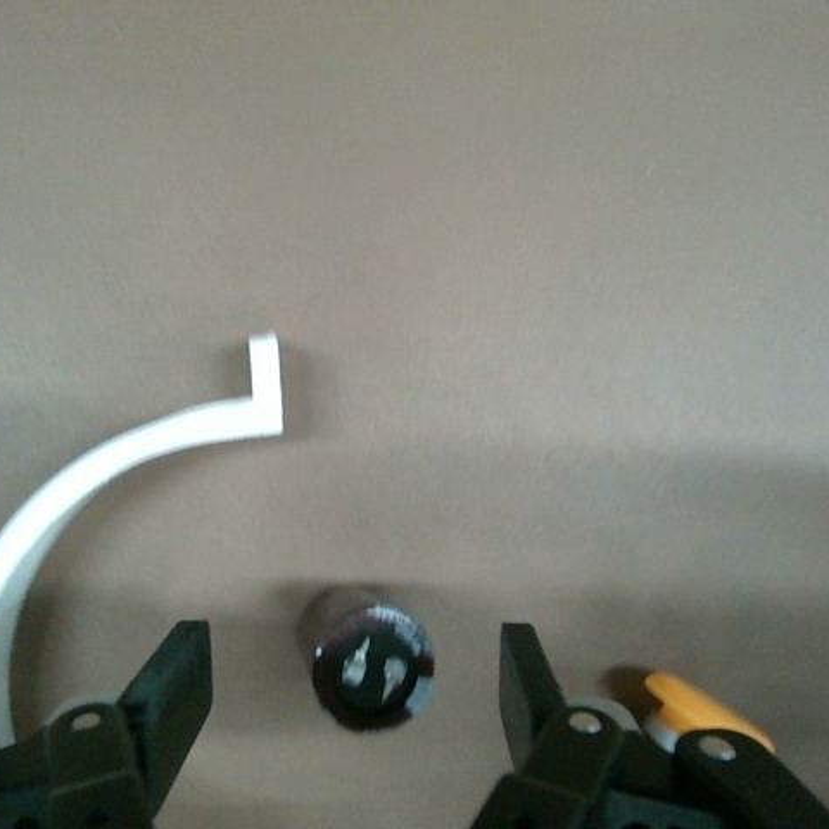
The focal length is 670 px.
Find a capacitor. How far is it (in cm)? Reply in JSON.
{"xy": [373, 664], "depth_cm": 15.2}
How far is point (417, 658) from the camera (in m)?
0.154
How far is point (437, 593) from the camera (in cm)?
19.9
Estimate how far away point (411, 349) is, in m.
0.200
